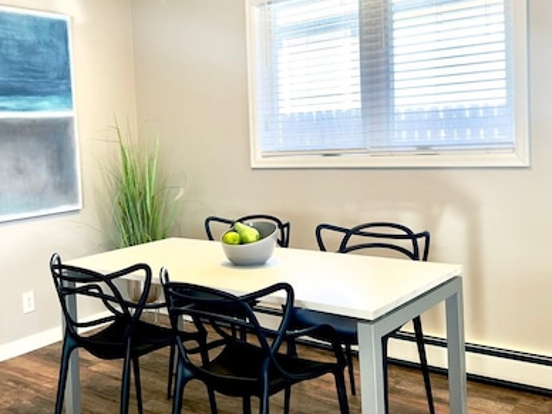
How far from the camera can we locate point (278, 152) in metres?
3.72

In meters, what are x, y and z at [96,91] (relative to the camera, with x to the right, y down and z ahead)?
(-1.22, -0.78, 4.03)

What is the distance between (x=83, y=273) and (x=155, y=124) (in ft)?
7.07

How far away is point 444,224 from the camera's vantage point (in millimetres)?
3190

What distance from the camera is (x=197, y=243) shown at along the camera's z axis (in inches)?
119

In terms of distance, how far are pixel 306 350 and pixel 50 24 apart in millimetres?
2509

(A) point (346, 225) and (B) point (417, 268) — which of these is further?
(A) point (346, 225)

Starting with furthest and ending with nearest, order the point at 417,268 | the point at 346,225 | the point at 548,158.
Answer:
the point at 346,225 > the point at 548,158 > the point at 417,268

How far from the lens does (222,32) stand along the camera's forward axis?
3.83 metres

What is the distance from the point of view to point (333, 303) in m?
1.92

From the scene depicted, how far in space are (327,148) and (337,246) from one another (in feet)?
1.83

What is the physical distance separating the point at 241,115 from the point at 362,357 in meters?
2.24

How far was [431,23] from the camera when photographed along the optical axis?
3.10 m

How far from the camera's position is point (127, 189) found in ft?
12.7

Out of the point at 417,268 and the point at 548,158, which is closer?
the point at 417,268

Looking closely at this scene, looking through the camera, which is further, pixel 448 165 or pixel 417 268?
pixel 448 165

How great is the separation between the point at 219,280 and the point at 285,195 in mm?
1549

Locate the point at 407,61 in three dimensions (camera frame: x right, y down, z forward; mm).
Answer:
(670, -748, 3209)

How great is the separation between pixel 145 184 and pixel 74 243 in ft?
2.00

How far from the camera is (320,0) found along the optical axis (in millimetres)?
3433

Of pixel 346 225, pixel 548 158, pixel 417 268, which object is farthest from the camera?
pixel 346 225

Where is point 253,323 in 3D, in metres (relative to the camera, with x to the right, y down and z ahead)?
(-0.07, 0.34, 1.82)

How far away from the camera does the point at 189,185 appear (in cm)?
415
